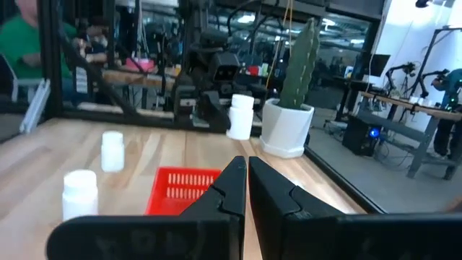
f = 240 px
Drag the bottle at column 81, row 188 horizontally toward the nearest side edge of the frame. Which of its sides is at the front, right or left?
=> left
Is it true that the bottle at column 81, row 188 is anywhere but the right half of the image?
=> yes
